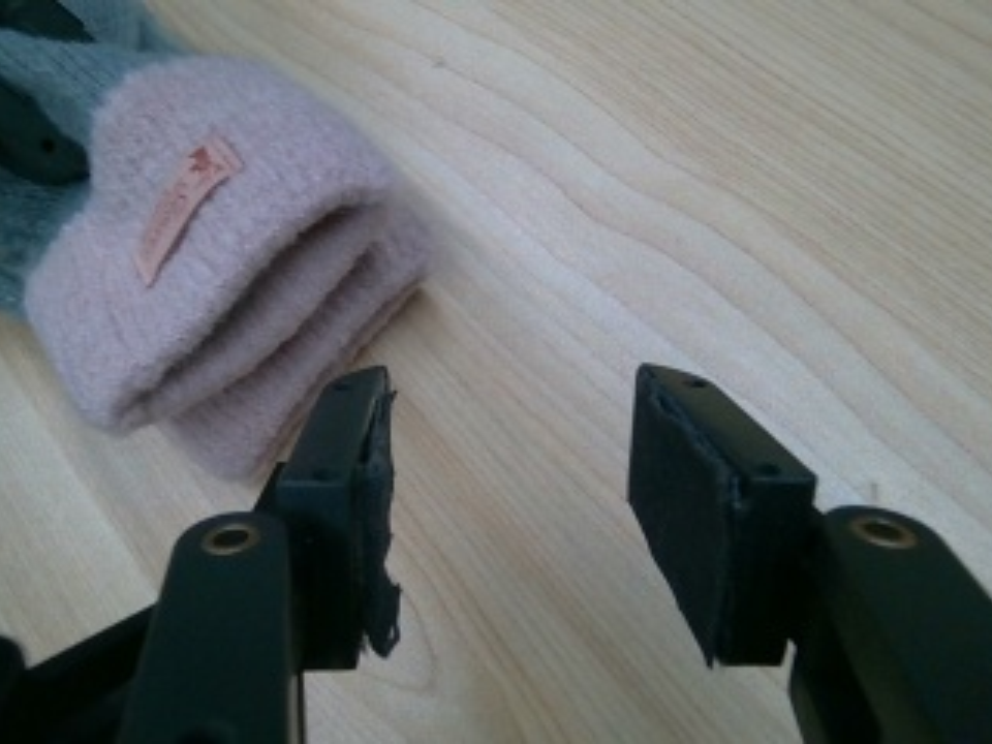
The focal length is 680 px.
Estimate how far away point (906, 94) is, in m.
0.189
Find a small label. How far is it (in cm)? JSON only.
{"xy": [184, 206], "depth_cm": 13.6}
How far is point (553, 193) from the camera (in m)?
0.187
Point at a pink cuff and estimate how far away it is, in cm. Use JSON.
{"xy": [218, 265], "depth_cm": 13.3}
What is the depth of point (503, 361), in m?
0.172
